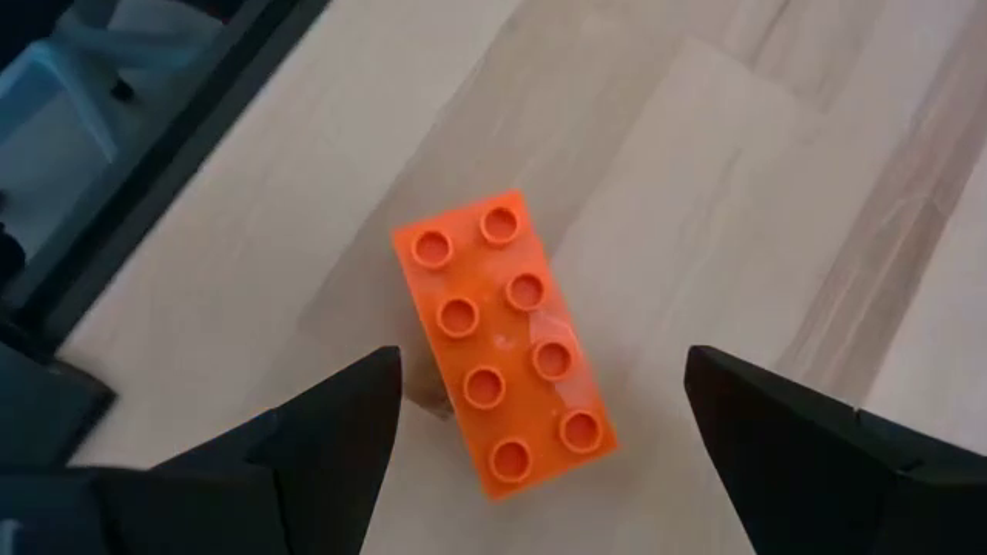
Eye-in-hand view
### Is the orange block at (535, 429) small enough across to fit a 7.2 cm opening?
yes

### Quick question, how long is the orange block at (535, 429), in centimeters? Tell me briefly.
About 6.0 cm, I think.

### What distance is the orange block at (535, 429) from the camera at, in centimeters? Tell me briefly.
I'd say 10.5 cm.

